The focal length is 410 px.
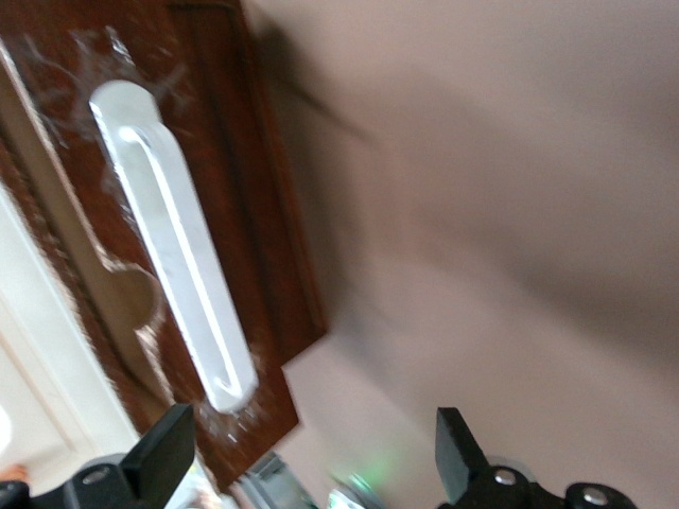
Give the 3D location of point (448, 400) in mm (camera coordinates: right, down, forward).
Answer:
(98, 130, 379)

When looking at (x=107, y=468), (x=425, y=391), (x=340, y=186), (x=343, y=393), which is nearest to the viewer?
(x=107, y=468)

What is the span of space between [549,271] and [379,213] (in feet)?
0.452

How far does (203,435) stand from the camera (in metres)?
0.354

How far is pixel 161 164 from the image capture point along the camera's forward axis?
25.4 cm

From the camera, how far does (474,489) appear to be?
0.331ft

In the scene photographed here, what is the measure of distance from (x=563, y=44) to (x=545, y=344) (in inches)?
7.11

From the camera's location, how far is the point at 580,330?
0.822ft

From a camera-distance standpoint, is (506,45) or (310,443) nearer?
(506,45)

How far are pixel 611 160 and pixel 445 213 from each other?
0.108m

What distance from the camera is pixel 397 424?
0.470 m

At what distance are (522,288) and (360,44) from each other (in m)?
0.195

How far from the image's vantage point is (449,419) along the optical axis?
13.6cm

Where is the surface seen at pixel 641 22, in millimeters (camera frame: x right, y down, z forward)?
(124, -98, 170)

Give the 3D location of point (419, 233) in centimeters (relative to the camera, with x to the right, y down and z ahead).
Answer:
(5.9, -2.0, 31.4)

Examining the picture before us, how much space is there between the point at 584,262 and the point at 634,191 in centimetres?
4.8

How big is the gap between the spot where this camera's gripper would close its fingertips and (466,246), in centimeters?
17.0

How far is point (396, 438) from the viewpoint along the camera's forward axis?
1.593 feet

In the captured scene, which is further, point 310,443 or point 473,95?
point 310,443

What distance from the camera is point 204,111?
342mm

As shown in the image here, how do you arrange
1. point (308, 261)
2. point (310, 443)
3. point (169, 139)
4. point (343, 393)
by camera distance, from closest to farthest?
point (169, 139)
point (308, 261)
point (343, 393)
point (310, 443)

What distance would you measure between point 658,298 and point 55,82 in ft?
1.214

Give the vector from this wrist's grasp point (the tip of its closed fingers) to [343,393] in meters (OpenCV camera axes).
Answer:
(0.013, 0.122, 0.374)

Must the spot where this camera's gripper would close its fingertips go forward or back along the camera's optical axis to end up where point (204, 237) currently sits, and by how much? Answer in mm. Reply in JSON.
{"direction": "forward", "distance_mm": 116}

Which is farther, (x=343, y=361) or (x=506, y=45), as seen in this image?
(x=343, y=361)

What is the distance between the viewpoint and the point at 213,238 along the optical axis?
36.7cm

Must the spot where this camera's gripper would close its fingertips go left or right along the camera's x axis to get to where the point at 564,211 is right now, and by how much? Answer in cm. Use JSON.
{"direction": "right", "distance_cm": 13.5}
